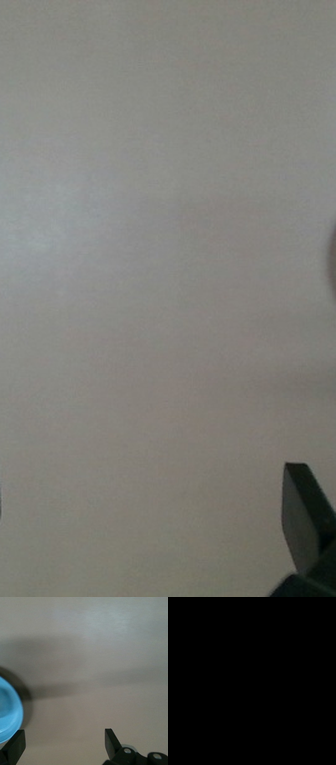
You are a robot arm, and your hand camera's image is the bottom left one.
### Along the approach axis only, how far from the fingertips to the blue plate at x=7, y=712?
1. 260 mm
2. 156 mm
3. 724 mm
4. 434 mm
2

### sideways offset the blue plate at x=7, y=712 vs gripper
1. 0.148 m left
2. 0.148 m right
1

